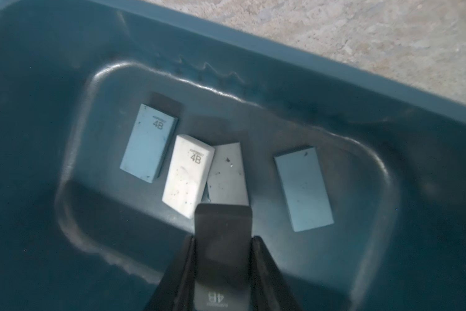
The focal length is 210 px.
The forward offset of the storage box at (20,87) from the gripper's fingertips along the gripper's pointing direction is 4.8 cm.
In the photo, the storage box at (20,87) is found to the left of the gripper.
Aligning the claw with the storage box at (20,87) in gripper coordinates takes 11.2 cm to the left and 5.6 cm up.
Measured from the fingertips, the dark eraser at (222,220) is 1.7 cm away.
